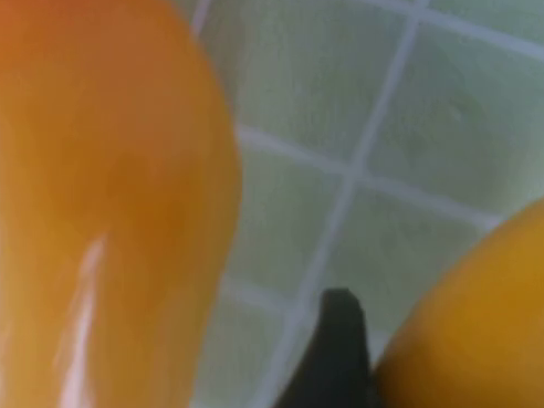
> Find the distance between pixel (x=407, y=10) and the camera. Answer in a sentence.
The depth of pixel (x=407, y=10) is 17 cm.
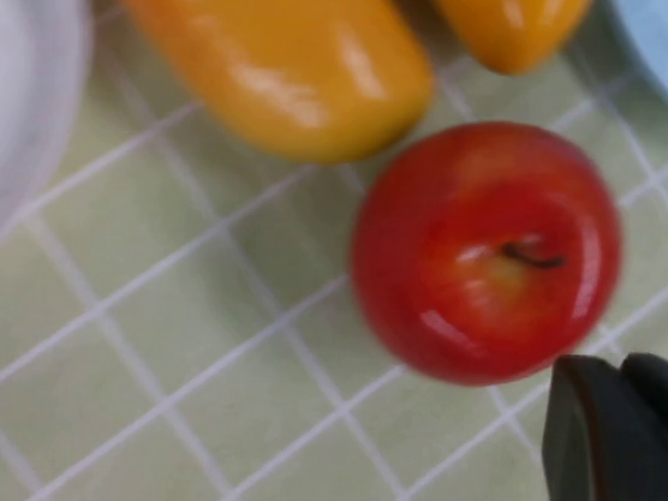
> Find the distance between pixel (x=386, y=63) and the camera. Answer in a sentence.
The depth of pixel (x=386, y=63) is 21 cm.
